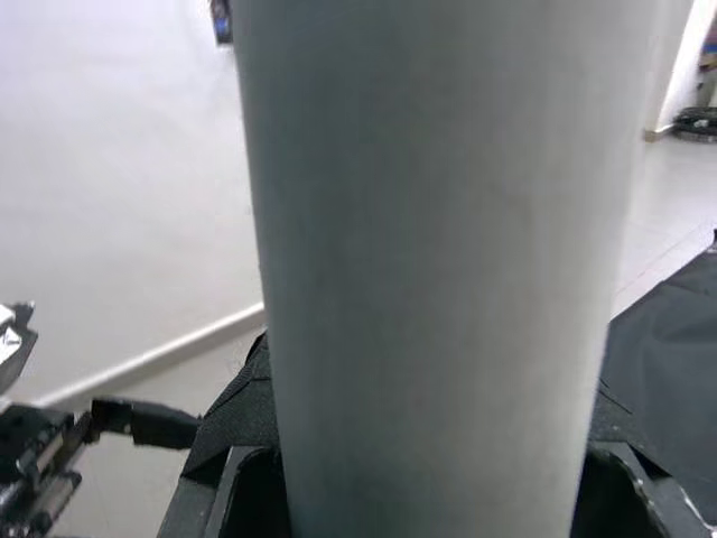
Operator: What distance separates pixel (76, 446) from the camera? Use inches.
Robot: 8.8
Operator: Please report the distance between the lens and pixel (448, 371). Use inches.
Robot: 2.0
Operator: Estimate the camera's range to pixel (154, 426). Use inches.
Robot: 10.0
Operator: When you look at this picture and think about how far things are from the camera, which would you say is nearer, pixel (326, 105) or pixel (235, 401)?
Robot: pixel (326, 105)
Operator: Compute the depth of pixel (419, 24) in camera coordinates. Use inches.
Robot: 1.6
